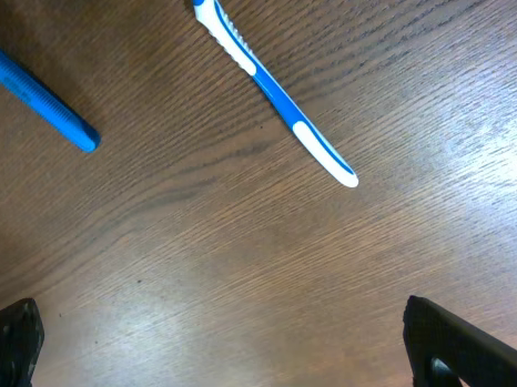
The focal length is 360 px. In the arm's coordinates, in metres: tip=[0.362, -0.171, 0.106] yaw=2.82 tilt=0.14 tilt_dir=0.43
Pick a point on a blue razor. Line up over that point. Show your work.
Blue razor: pixel (16, 78)
Going straight down, the gripper lands at: (237, 146)
Gap right in the picture: about -0.108 m
Gap up in the picture: about 0.037 m
Picture right, in the arm's axes = (cos(yaw), sin(yaw)) = (cos(2.82), sin(2.82)) = (-0.949, 0.316)
Picture up, in the arm's axes = (-sin(yaw), cos(yaw)) = (-0.316, -0.949)
Move = gap right * picture right + gap up * picture up = -0.108 * (-0.949, 0.316) + 0.037 * (-0.316, -0.949) = (0.091, -0.069) m
New position = tip + move = (0.362, -0.171) + (0.091, -0.069) = (0.453, -0.240) m
Distance to move = sqrt(0.091^2 + (-0.069)^2) = 0.114 m
Lined up before the move (within 0.02 m)? 0.114 >= 0.02, so no
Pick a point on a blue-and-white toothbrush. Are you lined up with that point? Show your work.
Blue-and-white toothbrush: pixel (211, 14)
Going straight down, the gripper lands at: (237, 146)
Gap right in the picture: about -0.013 m
Gap up in the picture: about 0.065 m
Picture right, in the arm's axes = (cos(yaw), sin(yaw)) = (cos(2.82), sin(2.82)) = (-0.949, 0.316)
Picture up, in the arm's axes = (-sin(yaw), cos(yaw)) = (-0.316, -0.949)
Move = gap right * picture right + gap up * picture up = -0.013 * (-0.949, 0.316) + 0.065 * (-0.316, -0.949) = (-0.008, -0.066) m
New position = tip + move = (0.362, -0.171) + (-0.008, -0.066) = (0.354, -0.237) m
Distance to move = sqrt((-0.008)^2 + (-0.066)^2) = 0.066 m
Lined up (within 0.02 m)? 0.066 >= 0.02, so no
